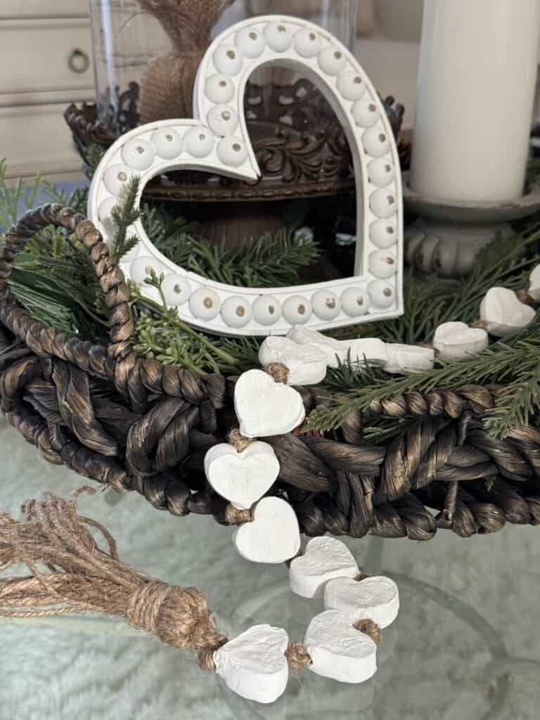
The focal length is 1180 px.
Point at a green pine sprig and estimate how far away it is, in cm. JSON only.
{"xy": [125, 220], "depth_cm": 70.1}
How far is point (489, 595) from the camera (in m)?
0.760
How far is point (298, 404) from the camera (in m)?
0.628
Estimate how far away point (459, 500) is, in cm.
65.7
